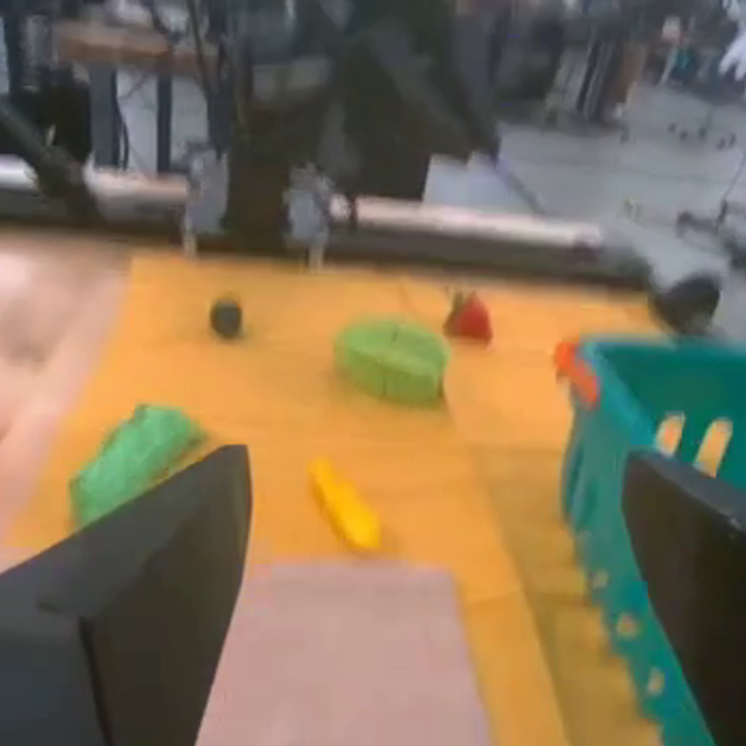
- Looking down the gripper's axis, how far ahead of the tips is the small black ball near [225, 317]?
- Close to 14.0 in.
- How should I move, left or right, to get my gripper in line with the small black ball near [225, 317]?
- Left, judging by the image.
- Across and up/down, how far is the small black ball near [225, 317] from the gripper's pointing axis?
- Shift 4.3 in to the left and 2.7 in down.
